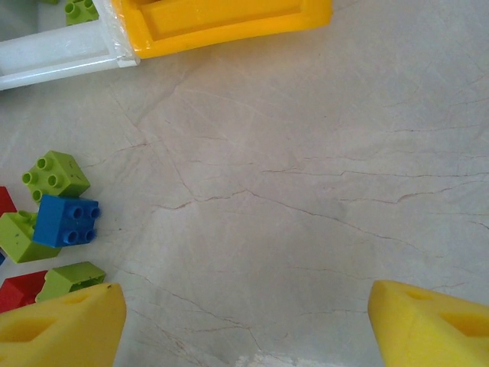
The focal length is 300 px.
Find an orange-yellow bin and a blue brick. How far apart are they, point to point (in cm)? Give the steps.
Orange-yellow bin: pixel (163, 27), depth: about 17.5 cm
Blue brick: pixel (65, 223), depth: about 19.5 cm
Difference in the image plane: about 13.7 cm
Depth difference = 19.5 - 17.5 = 2.0 cm
Total distance = sqrt(difference in the image plane^2 + depth difference^2) = sqrt(13.7^2 + 2.0^2) = 13.8 cm
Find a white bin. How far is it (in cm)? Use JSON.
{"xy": [58, 51], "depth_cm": 19.5}
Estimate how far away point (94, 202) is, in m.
0.217
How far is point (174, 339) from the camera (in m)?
0.198
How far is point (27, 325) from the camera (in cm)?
7.1
